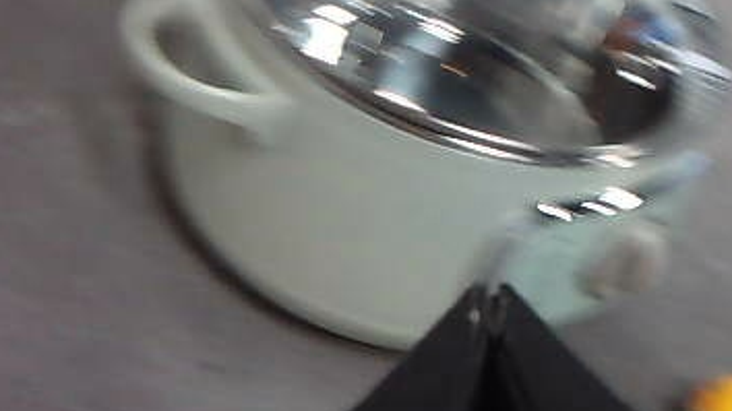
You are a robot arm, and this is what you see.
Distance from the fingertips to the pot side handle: 22 centimeters.
